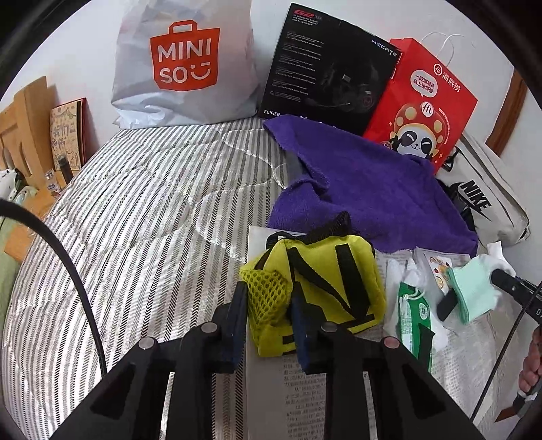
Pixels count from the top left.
From point (x=219, y=141), how far is point (x=162, y=153) in meters? Answer in JSON. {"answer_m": 0.080}
Checking: how far is point (x=219, y=141) from my camera right now in meters? Answer in JSON. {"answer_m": 0.256}
What distance separates point (x=94, y=290) from the camera in meters? Answer in JSON. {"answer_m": 0.106}
Which is at a greater distance from the camera, point (x=403, y=155) or point (x=289, y=122)? Answer in JSON. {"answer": "point (x=403, y=155)"}
Say whether point (x=162, y=153) is located less than 0.1 m from the camera that shot this. Answer in JSON. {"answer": false}
Depth of point (x=107, y=249) from the viewer in meters? Answer in JSON. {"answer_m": 0.130}
Point (x=211, y=236) — depth in meters? Answer in JSON. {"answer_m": 0.161}
Point (x=289, y=122) and point (x=211, y=236): distance in meters? Answer in JSON. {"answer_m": 0.203}
